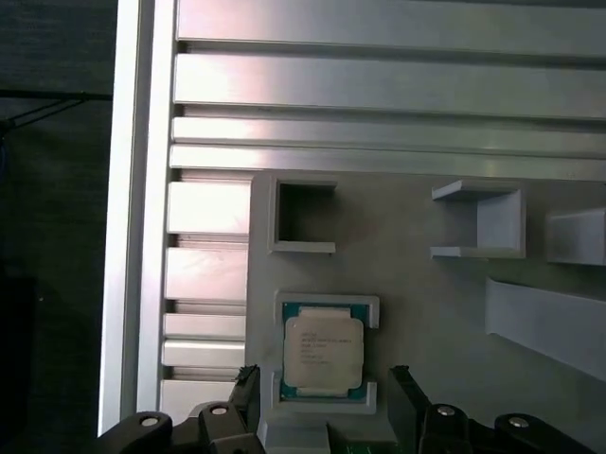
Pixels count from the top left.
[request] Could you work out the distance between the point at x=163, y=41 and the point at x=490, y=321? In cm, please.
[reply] Roughly 26.0 cm.
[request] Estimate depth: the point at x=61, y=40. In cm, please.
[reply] Roughly 109.5 cm.
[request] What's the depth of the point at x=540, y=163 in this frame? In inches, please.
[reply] Roughly 9.0 in.
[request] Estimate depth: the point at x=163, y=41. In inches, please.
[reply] Roughly 9.1 in.
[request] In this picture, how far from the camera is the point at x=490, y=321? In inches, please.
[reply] Roughly 8.6 in.
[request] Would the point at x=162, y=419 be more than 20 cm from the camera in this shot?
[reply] No.
